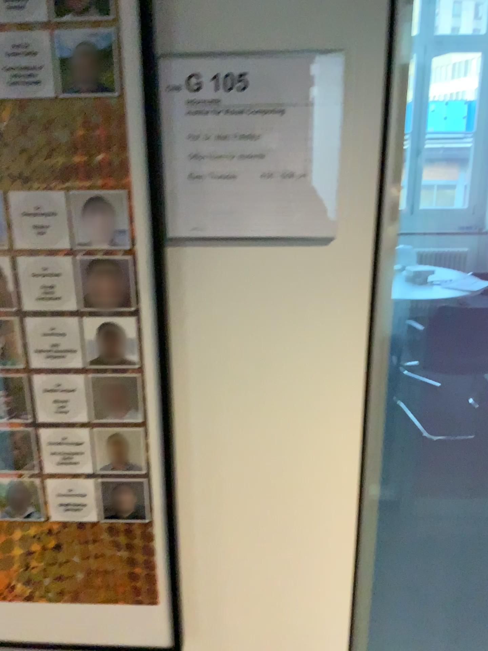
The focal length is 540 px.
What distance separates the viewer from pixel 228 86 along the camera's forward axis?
64cm

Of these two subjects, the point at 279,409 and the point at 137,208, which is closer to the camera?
the point at 137,208

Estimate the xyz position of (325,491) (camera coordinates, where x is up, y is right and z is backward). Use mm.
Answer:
(-252, 120, -796)

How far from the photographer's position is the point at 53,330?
0.72m

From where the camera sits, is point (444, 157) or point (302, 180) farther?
point (444, 157)

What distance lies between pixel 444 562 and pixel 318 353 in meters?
1.95

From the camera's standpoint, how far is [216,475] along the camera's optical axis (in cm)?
79

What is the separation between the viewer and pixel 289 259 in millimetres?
698

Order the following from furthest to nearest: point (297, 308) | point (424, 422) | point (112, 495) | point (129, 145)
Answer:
point (424, 422) → point (112, 495) → point (297, 308) → point (129, 145)

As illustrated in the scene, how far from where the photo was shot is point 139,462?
0.77 meters

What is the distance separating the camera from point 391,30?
621 millimetres

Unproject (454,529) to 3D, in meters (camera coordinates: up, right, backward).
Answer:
(-0.95, 0.96, -2.45)

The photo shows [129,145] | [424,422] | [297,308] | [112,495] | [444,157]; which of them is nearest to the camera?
[129,145]

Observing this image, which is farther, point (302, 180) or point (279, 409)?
point (279, 409)

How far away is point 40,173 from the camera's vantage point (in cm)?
66

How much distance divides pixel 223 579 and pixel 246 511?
130 mm

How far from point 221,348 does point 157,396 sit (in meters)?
0.11

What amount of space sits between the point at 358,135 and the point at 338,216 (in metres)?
0.10

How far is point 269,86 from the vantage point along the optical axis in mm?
634

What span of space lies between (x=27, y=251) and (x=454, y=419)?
327 cm

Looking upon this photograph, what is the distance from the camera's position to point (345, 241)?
0.69 meters

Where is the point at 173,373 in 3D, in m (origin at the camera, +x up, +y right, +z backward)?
(-0.08, -0.10, -0.75)

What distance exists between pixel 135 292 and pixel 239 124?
0.80 ft
